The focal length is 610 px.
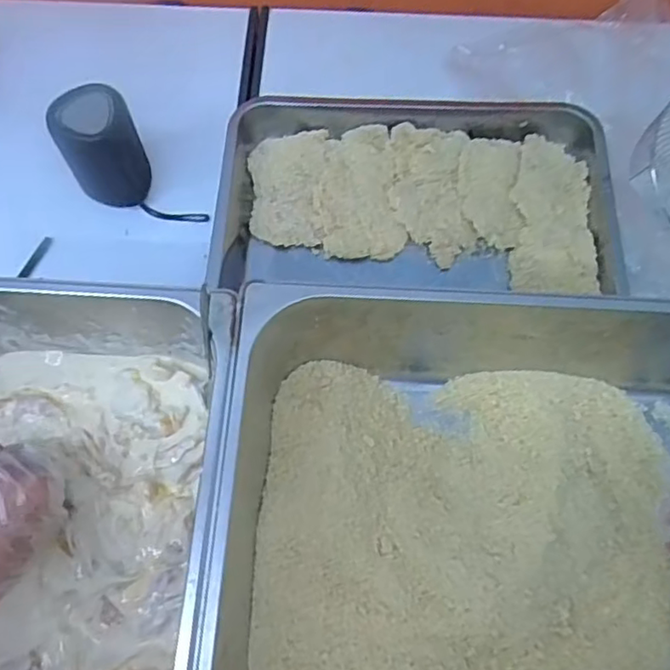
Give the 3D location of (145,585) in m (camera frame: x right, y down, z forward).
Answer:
(-0.139, 0.185, 0.449)

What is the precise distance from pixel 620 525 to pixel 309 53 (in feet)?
1.953

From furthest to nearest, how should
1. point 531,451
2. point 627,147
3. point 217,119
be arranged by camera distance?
point 217,119 > point 627,147 > point 531,451

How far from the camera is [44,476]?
41.9 centimetres

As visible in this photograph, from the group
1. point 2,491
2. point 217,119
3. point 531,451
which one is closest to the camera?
point 2,491

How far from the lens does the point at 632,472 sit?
51.6 cm

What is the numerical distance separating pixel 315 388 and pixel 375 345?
66 millimetres

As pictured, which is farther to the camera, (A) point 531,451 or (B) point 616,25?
(B) point 616,25

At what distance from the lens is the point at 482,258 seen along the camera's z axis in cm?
61.0

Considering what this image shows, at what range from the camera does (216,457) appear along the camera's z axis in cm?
40.1

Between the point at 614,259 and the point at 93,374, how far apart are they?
47.8cm

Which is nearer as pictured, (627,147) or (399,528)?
(399,528)

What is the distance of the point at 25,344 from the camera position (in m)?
0.519

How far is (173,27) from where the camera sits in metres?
0.721

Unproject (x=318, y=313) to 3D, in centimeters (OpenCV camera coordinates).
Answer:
(-1.3, -1.7, 46.8)

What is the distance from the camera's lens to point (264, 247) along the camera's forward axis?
61.4 centimetres

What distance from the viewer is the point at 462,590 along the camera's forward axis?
1.535 ft

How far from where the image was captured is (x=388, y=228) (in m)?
0.608

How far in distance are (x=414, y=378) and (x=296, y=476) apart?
0.479ft

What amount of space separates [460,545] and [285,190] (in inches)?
14.86

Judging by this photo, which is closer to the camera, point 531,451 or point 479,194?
point 531,451

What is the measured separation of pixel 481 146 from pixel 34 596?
57.4cm

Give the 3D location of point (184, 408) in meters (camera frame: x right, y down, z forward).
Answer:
(-0.126, 0.062, 0.510)
